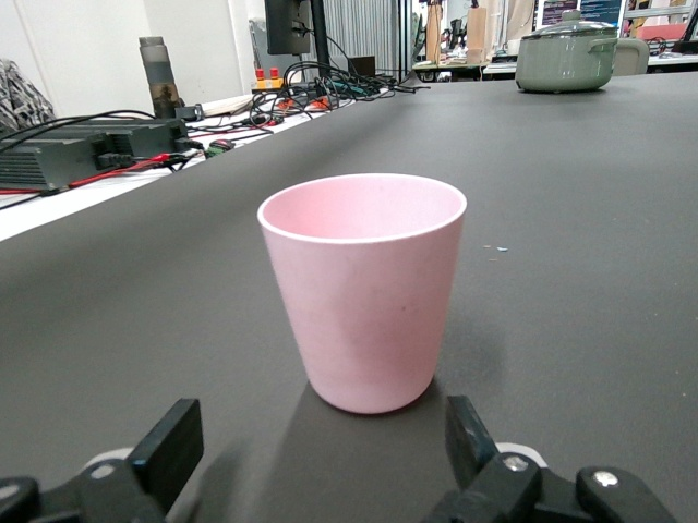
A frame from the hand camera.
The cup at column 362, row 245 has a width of 6.4 centimetres.
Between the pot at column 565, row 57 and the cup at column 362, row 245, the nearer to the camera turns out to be the cup.
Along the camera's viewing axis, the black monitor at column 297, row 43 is 133.9 centimetres out.
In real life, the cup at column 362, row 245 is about 9.9 centimetres long.
